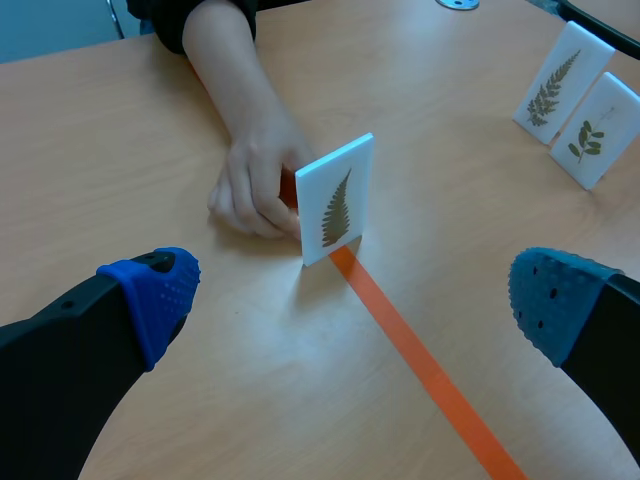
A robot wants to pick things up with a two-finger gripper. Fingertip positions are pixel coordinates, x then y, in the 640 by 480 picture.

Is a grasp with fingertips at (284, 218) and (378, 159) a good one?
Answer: Yes

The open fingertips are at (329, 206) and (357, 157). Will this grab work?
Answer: No

